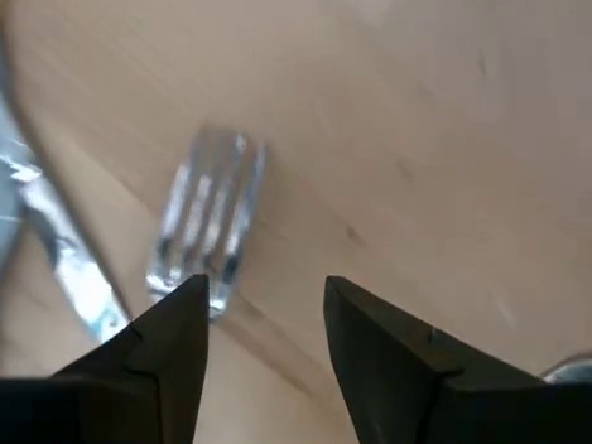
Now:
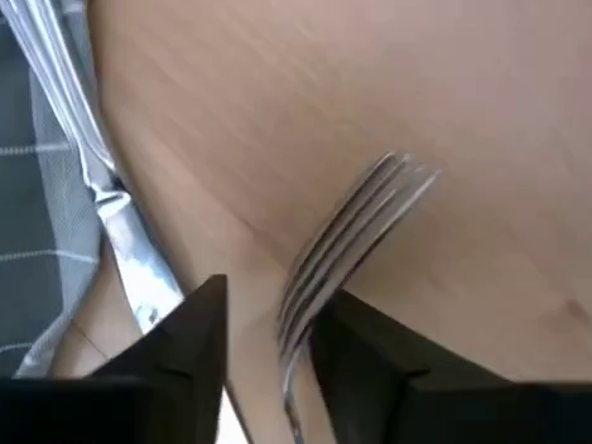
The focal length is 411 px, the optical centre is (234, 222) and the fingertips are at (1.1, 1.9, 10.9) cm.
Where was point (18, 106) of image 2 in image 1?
out of view
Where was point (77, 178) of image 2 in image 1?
out of view
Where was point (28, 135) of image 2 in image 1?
out of view
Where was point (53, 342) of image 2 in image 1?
out of view
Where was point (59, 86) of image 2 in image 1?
out of view
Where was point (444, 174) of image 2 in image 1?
[265, 145]
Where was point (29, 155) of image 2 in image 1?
out of view
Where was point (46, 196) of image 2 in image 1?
out of view
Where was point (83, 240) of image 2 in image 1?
[5, 205]
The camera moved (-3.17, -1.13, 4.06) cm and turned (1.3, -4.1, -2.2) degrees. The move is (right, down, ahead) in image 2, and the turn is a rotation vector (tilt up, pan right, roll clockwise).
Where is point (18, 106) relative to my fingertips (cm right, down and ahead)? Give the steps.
Same point in image 1: out of view, so can't triangulate
Depth by eye ≈ 10.9 cm
Right of the camera = (x - centre x) × depth / focal length = (18 - 234) × 10.9 / 411 = -5.7 cm
Down from the camera = (y - centre y) × depth / focal length = (106 - 222) × 10.9 / 411 = -3.1 cm
From the fingertips = (right, down, depth) - fingertips = (-5.7, -3.1, 10.9) - (1.1, 1.9, 10.9) = (-6.8, -5.0, 0.0) cm
Would closing now pinch that exact spot? no
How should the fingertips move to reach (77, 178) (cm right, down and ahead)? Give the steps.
Same point in image 1: out of view, so can't triangulate
Depth by eye ≈ 11.6 cm
Right of the camera = (x - centre x) × depth / focal length = (77 - 234) × 11.6 / 411 = -4.4 cm
Down from the camera = (y - centre y) × depth / focal length = (178 - 222) × 11.6 / 411 = -1.2 cm
From the fingertips = (right, down, depth) - fingertips = (-4.4, -1.2, 11.6) - (1.1, 1.9, 10.9) = (-5.5, -3.1, 0.7) cm
Would closing now pinch that exact spot? no
